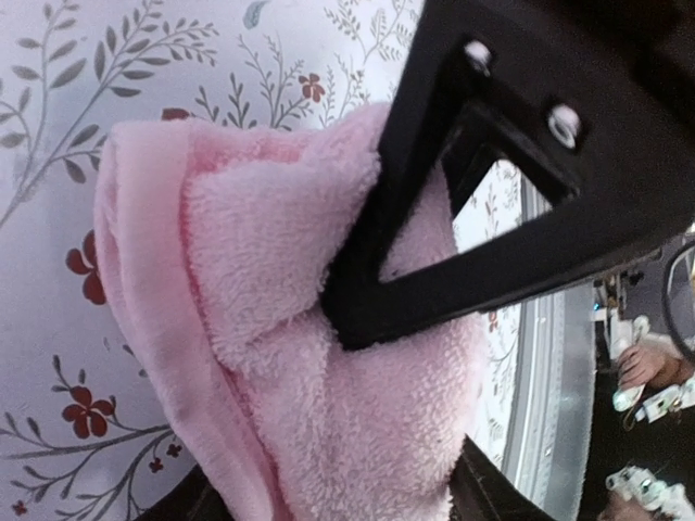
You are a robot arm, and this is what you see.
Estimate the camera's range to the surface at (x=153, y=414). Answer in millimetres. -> 80 millimeters.
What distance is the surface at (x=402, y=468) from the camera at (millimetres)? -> 69 millimeters.
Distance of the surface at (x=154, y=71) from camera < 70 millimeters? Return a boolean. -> False
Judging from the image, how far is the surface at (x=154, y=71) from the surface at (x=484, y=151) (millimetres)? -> 98 millimeters.
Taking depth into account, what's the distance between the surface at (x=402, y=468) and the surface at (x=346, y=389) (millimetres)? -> 21 millimeters.
